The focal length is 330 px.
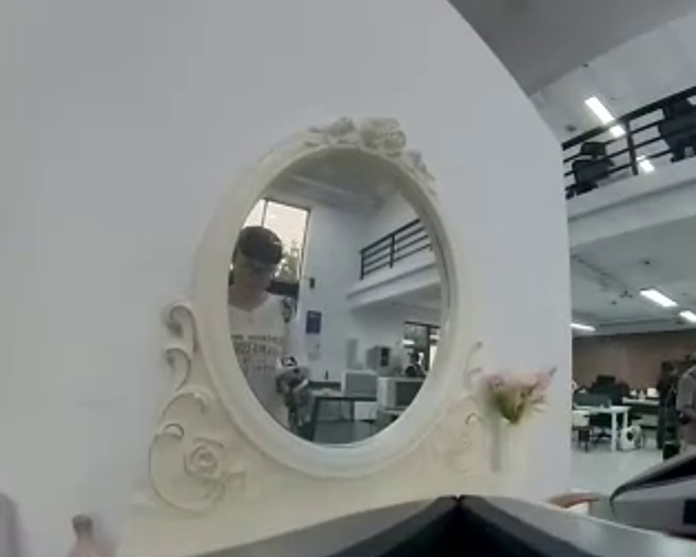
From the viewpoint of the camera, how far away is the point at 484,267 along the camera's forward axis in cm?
77.8

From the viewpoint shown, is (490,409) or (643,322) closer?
(490,409)

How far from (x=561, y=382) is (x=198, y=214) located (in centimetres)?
105.8

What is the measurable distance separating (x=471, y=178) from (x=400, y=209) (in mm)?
239

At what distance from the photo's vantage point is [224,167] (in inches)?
24.31

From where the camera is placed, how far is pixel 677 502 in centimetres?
10.4

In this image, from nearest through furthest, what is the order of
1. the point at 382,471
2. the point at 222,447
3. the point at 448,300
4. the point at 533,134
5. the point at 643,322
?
the point at 222,447
the point at 382,471
the point at 448,300
the point at 533,134
the point at 643,322

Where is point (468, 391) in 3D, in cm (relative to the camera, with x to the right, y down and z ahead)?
(26.0, 25.2, 68.1)

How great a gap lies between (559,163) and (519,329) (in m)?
0.80

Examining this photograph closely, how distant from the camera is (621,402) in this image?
11.955 ft

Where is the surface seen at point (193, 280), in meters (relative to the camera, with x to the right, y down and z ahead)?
(-0.251, -0.001, 0.563)

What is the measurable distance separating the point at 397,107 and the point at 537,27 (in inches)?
160.75

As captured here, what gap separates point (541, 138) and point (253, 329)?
1209 millimetres

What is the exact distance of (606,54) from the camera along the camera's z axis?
3.02 meters

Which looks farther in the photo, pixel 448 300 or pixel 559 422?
pixel 559 422

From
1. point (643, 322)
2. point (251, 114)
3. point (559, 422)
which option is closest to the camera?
point (251, 114)

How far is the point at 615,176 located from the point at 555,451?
10.577 feet

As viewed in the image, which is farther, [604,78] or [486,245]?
[604,78]

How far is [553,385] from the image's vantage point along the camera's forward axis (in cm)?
84.1

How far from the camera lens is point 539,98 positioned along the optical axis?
401.9cm

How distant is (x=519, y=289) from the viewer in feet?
2.76

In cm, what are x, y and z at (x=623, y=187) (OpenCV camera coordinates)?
(243.6, -96.9, 238.7)

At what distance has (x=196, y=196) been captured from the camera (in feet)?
1.94
